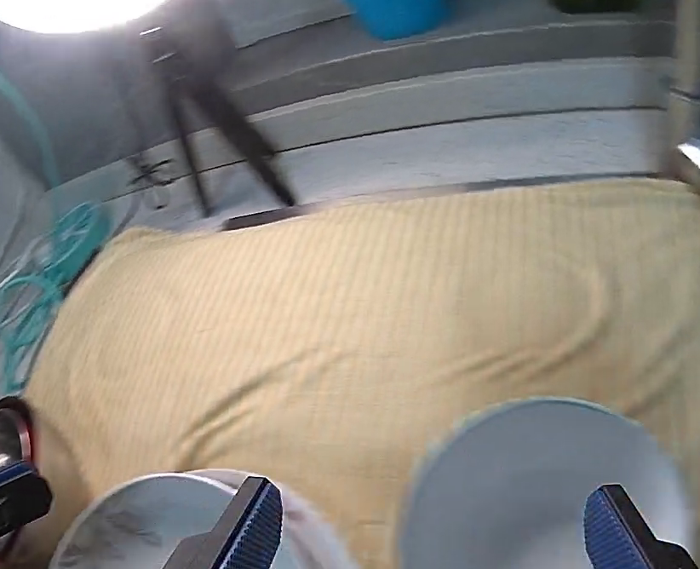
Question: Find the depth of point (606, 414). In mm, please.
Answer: About 174mm

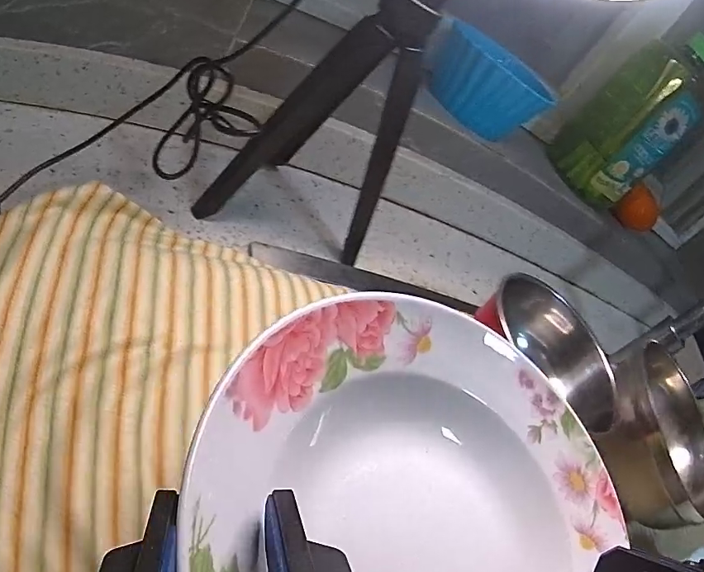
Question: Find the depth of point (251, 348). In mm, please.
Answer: About 128mm

